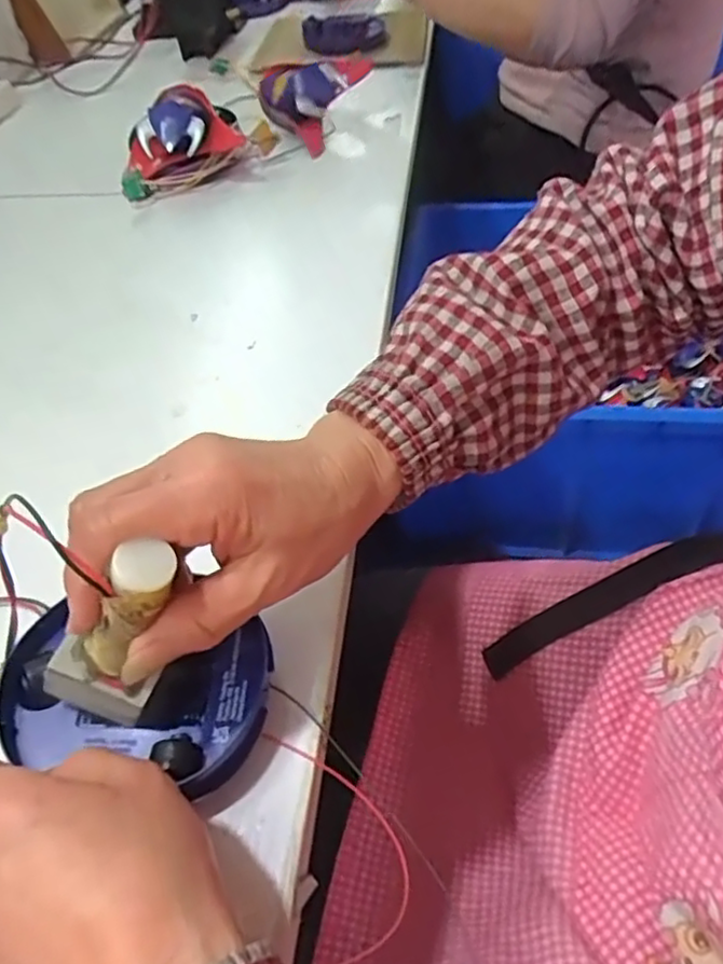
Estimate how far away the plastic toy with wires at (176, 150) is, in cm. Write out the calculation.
Edges: (121, 186), (235, 117)
True size ≈ 12.9 cm
Size in the image = √((235 - 121)² + (186 - 117)²) = 133 px
Focal length ≈ 700 px
Distance from the camera = focal length × true size / size in the image = 700 × 12.9 / 133 = 67.9 cm
